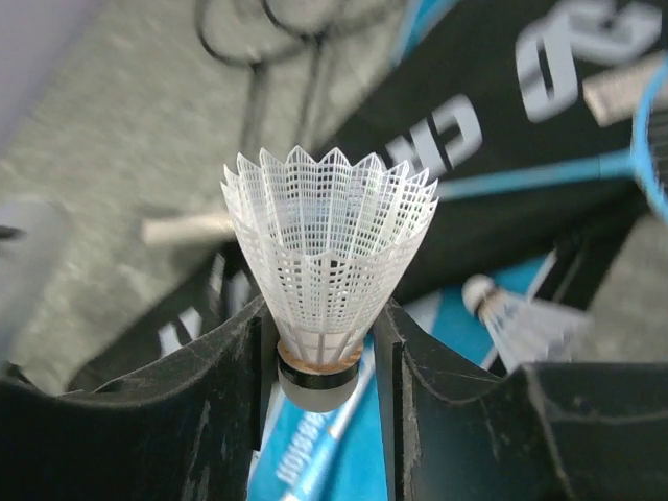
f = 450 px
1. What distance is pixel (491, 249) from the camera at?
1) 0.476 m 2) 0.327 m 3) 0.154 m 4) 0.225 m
2) 0.327 m
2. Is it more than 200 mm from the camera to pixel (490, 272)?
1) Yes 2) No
1) Yes
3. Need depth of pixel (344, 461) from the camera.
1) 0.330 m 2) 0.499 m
1) 0.330 m
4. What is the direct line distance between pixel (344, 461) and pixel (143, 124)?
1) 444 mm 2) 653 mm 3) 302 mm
1) 444 mm
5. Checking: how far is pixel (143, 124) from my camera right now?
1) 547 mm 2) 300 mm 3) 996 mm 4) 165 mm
1) 547 mm
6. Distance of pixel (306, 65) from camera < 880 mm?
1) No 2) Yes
2) Yes
